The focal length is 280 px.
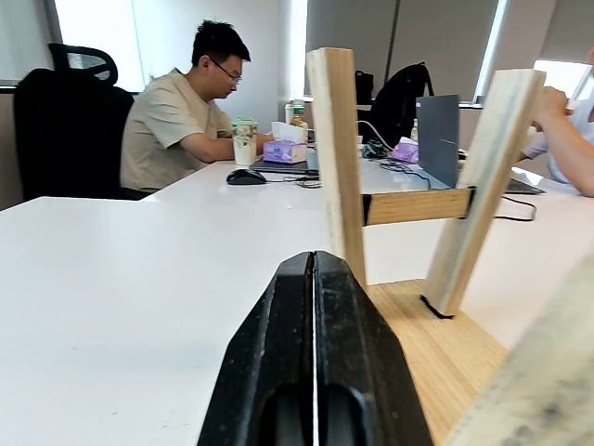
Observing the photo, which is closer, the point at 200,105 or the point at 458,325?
the point at 458,325

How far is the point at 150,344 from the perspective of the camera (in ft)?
0.87

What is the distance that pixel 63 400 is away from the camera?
0.21 metres

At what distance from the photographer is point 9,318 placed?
284 mm

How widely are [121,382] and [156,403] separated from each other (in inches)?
1.57

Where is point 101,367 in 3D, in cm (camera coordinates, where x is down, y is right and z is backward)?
(10.7, -17.4, -24.0)

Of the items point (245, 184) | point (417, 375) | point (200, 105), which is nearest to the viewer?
point (417, 375)

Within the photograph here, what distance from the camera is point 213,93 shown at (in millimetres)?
1095

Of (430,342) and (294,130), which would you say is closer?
(430,342)

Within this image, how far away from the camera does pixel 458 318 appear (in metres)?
0.28

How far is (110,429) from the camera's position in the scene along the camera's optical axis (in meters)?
0.20

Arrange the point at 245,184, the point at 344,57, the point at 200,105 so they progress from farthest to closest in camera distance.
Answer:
the point at 200,105 → the point at 245,184 → the point at 344,57

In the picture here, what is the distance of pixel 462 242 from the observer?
0.25 m

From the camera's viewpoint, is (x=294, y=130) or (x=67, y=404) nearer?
(x=67, y=404)

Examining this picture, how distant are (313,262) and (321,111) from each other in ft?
0.44

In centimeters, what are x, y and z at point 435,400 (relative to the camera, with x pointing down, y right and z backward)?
(11.2, 9.2, -20.0)

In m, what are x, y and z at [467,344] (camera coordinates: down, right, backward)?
(0.090, 0.143, -0.250)

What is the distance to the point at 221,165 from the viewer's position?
964mm

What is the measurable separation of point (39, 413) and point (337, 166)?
27.8 cm

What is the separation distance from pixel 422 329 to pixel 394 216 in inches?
4.57

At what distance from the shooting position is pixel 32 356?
0.24 meters

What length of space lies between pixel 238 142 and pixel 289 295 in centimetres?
96.2

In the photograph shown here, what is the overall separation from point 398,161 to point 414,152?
6.3 cm
